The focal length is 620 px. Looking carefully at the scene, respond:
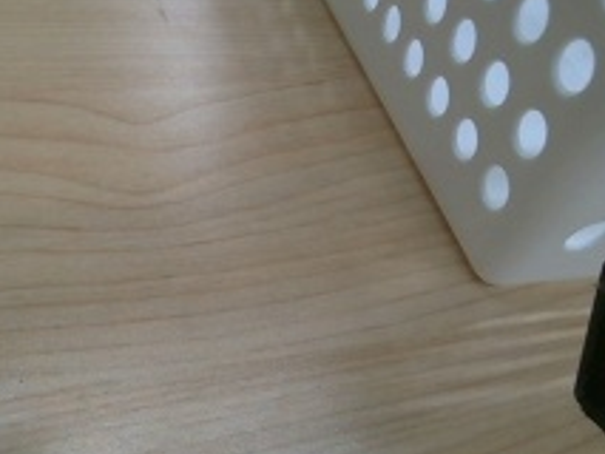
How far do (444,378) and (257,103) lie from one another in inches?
3.60

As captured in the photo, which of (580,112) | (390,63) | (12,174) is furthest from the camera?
(390,63)

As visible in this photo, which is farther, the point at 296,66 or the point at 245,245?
the point at 296,66

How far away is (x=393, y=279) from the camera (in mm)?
149

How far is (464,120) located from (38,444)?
4.53 inches

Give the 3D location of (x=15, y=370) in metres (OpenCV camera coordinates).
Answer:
(-0.056, 0.028, 0.112)

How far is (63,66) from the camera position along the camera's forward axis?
17.1 cm

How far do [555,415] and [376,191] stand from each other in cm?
6.7

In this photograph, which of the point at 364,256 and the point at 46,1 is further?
the point at 46,1

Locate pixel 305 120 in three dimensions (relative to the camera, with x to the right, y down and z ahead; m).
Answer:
(0.000, -0.030, 0.178)

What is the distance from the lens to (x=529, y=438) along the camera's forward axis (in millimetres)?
131

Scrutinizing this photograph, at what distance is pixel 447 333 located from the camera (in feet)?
0.467

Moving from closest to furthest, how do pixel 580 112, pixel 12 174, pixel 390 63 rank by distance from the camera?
1. pixel 580 112
2. pixel 12 174
3. pixel 390 63

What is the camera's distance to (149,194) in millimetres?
148

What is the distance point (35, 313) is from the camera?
0.121 metres

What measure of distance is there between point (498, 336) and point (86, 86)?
0.407 feet

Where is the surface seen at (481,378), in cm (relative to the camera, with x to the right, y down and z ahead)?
(3.8, 3.3, 13.7)

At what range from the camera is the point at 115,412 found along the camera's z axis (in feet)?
0.368

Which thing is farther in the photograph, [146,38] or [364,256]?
[146,38]

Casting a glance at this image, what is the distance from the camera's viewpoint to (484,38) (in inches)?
5.51

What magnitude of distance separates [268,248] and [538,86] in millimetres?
64

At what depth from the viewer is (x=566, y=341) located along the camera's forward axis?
14.9 cm

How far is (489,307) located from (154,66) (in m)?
0.113
